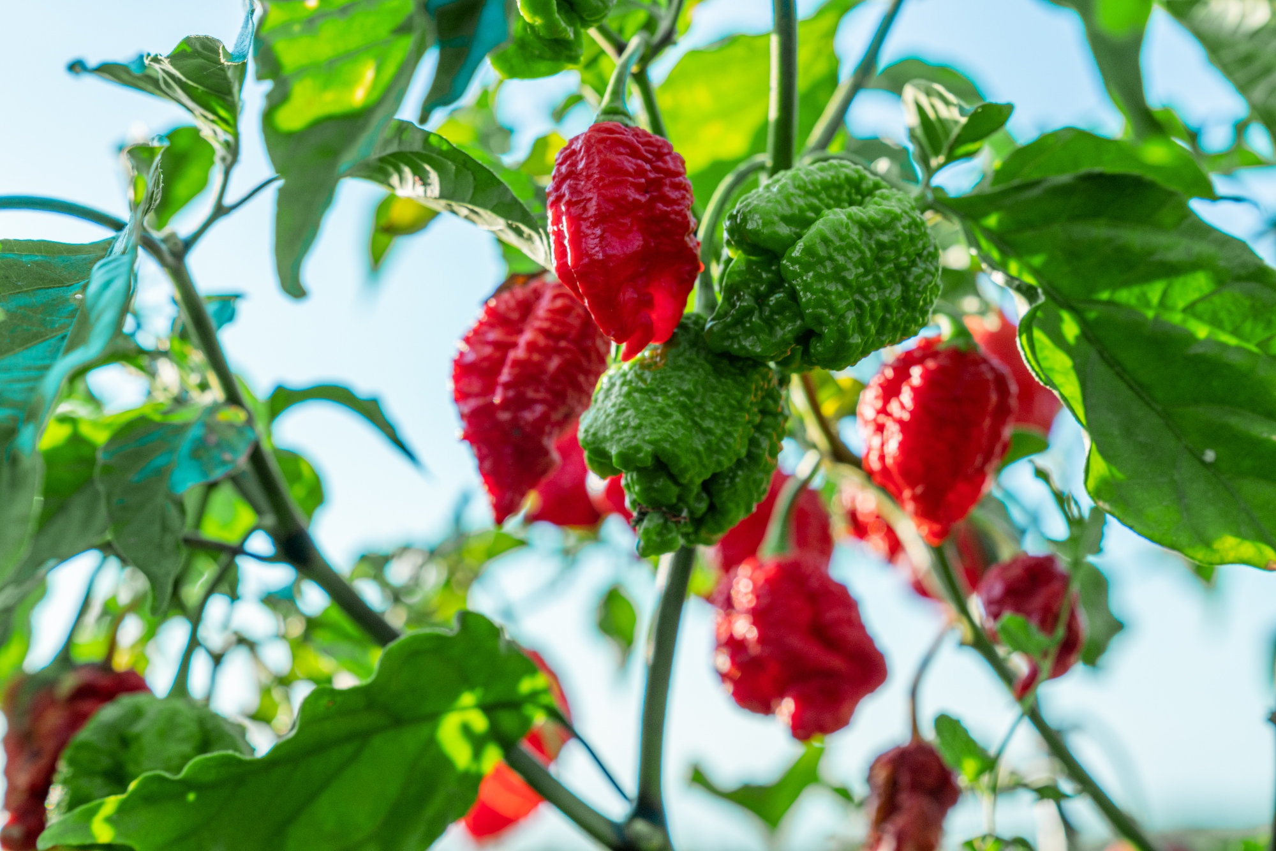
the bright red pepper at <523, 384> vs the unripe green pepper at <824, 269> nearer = unripe green pepper
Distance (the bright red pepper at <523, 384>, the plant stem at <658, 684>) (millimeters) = 79
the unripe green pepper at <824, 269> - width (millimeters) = 44
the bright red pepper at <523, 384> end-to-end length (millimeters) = 57
